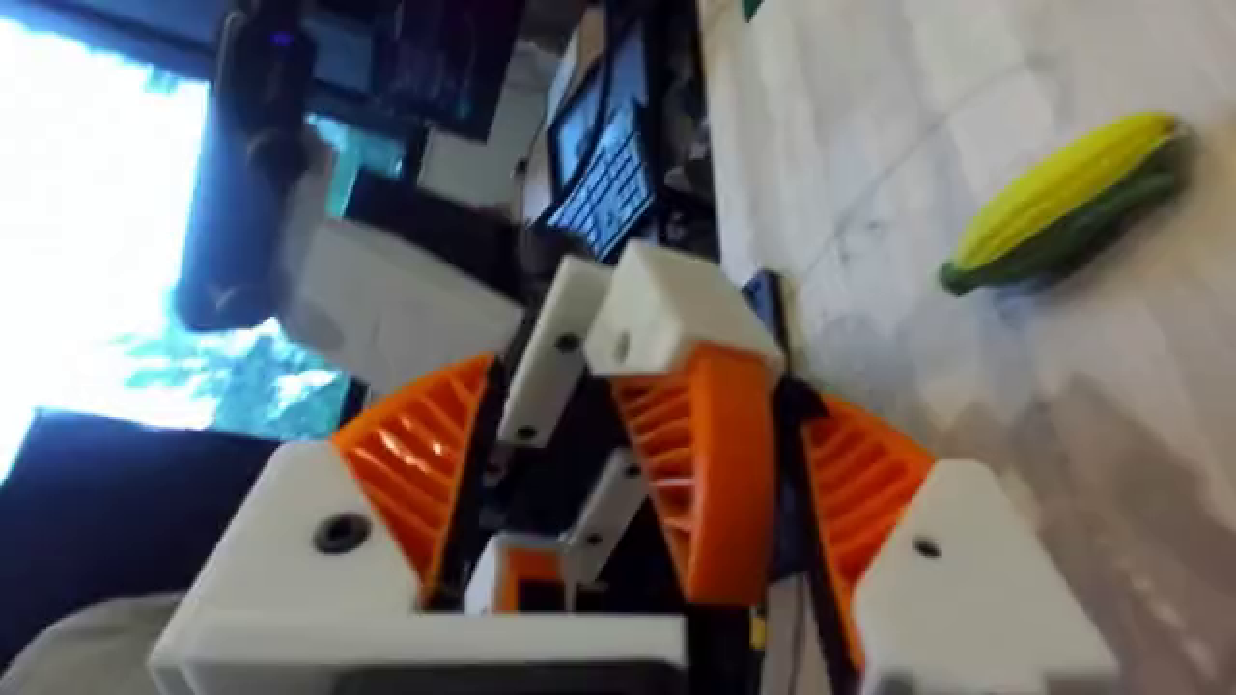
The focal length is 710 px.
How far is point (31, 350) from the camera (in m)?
2.427
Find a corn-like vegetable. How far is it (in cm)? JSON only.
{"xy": [1063, 194], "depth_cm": 24.9}
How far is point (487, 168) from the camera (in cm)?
262.2
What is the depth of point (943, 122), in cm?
35.5
